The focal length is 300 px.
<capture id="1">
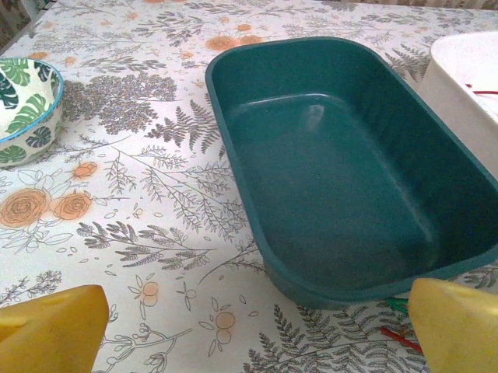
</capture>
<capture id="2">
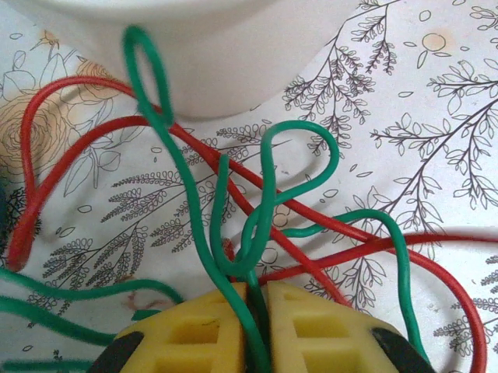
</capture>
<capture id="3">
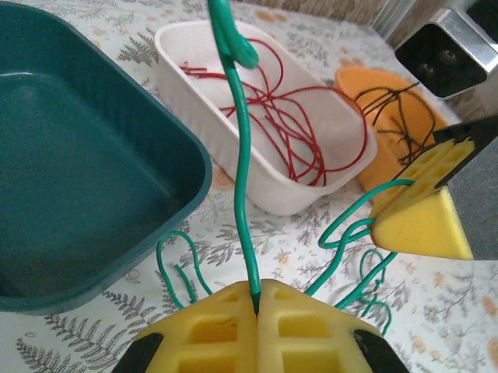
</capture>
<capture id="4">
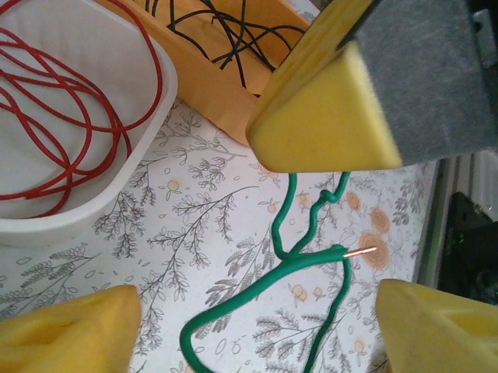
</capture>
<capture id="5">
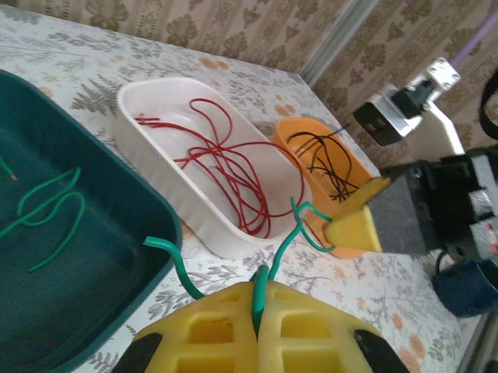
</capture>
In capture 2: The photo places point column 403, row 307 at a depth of 9.3 cm.
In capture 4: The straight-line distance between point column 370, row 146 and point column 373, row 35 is 2.6 cm.
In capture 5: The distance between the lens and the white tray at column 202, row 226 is 31.1 cm.
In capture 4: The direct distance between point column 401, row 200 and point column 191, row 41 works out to 30.4 cm.
